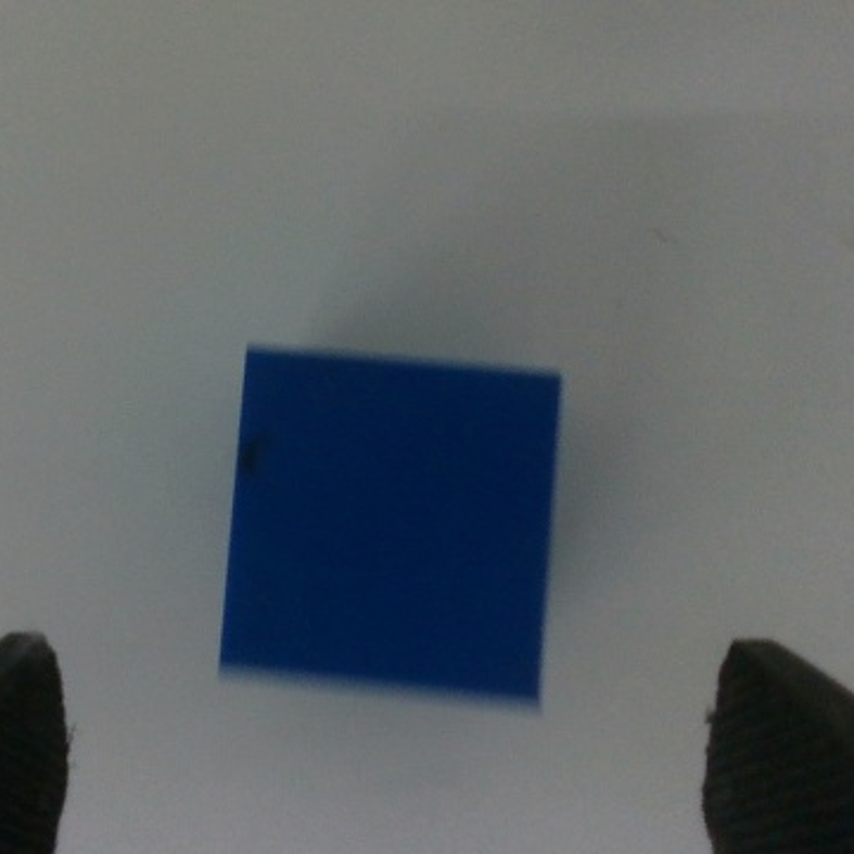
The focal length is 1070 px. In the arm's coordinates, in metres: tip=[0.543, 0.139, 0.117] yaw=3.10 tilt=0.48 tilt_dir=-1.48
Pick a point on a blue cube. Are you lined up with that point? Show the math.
Blue cube: at (392, 487)
Going straight down, the gripper lands at: (385, 678)
Gap right in the image ≈ 0.001 m
Gap up in the image ≈ 0.029 m
Image right, in the arm's axes = (cos(yaw), sin(yaw)) = (cos(3.10), sin(3.10)) = (-0.999, 0.042)
Image up, in the arm's axes = (-sin(yaw), cos(yaw)) = (-0.042, -0.999)
Move = gap right × image right + gap up × image up = 0.001 × (-0.999, 0.042) + 0.029 × (-0.042, -0.999) = (-0.002, -0.029) m
New position = tip + move = (0.543, 0.139) + (-0.002, -0.029) = (0.541, 0.110) m
Distance to move = √((-0.002)² + (-0.029)²) = 0.029 m
Lined up (within 0.02 m)? 0.029 ≥ 0.02, so no
